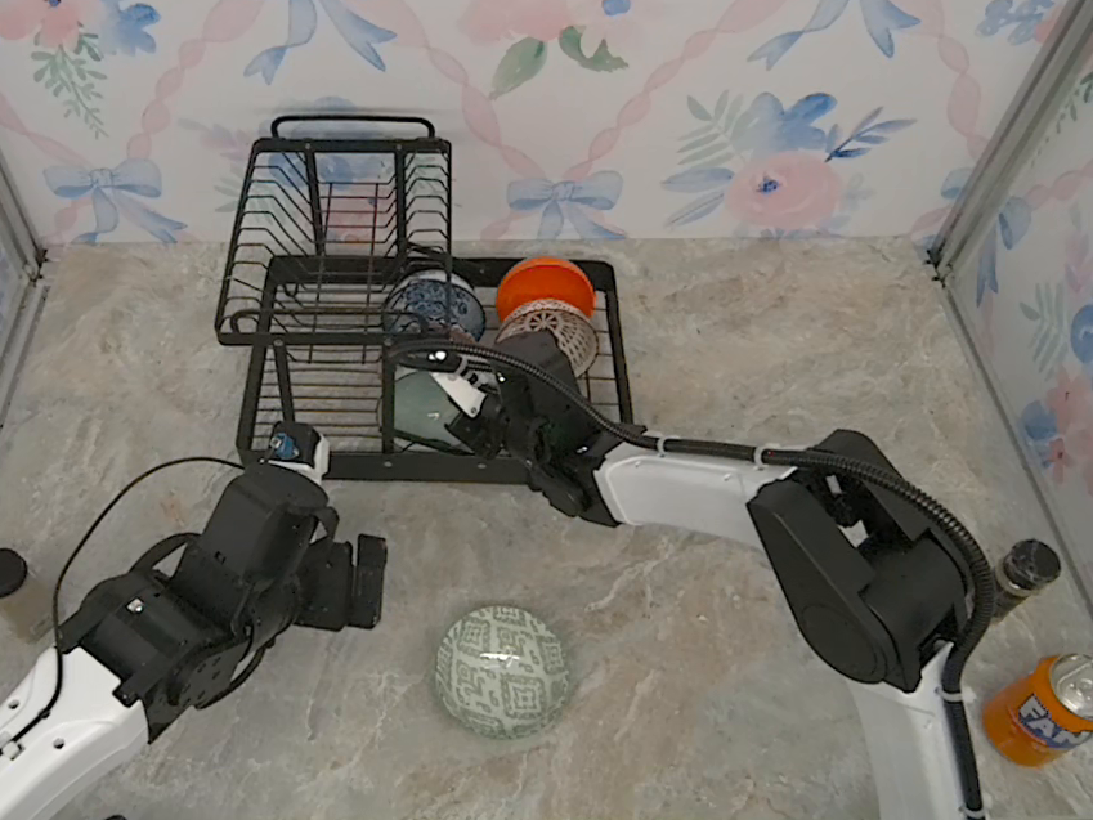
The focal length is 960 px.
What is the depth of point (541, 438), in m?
0.794
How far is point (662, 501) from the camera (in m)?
0.698
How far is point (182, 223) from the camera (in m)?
1.241
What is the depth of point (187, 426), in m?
1.069
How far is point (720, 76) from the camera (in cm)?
107.6
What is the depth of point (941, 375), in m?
1.116
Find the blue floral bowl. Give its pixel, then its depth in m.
(424, 296), 1.105 m
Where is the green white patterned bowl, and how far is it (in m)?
(501, 672), 0.879 m
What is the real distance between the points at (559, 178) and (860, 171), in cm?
36.9
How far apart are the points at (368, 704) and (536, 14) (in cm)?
71.3
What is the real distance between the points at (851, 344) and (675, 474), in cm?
57.9
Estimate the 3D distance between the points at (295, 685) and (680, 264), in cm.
70.4
